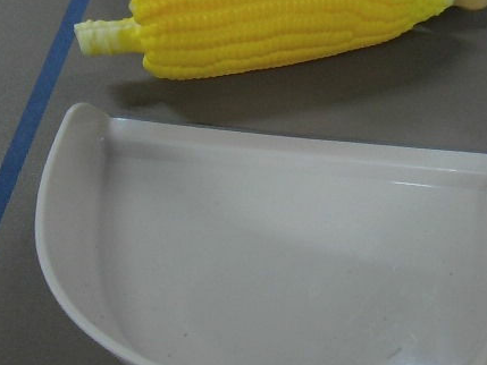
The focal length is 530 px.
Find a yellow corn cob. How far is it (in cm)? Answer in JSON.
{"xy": [245, 20], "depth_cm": 26.4}
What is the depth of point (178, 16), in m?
0.258
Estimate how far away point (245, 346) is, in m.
0.239
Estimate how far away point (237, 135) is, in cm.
27.8
